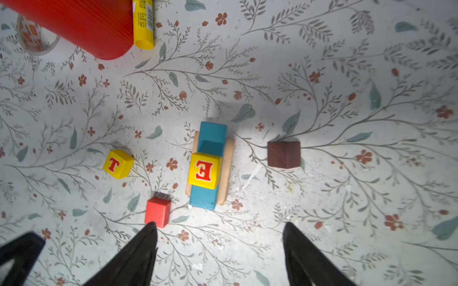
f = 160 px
I'm trying to aim at the blue plank at pixel 211,133 — tell me the sideways and up/down shift. (in centimetres)
0.8 centimeters left, 1.3 centimeters up
From the fingertips, how far forward (along the gripper axis) is the blue plank at pixel 211,133?
(A) 9.9 centimeters
(B) 5.8 centimeters
A
